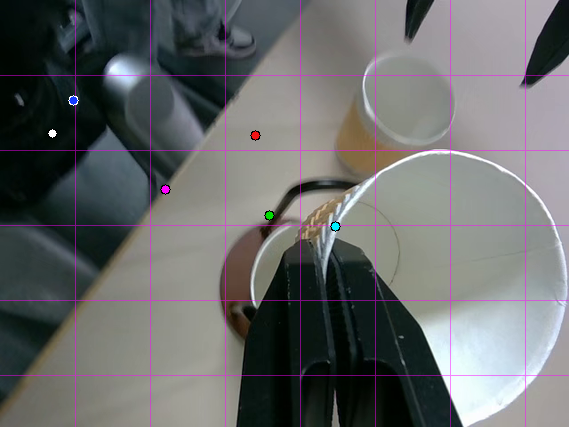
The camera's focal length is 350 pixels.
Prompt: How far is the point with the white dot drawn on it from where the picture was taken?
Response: Its depth is about 0.33 m.

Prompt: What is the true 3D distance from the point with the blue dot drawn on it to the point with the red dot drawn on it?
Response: Approximately 0.19 m.

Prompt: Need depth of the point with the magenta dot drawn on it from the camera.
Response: It's 0.28 m away.

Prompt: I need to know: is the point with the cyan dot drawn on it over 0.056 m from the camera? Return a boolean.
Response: True

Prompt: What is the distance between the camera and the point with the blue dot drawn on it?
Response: Its depth is about 0.34 m.

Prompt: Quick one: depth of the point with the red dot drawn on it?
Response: Roughly 0.31 m from the viewpoint.

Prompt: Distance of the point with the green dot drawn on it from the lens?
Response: Roughly 0.29 m.

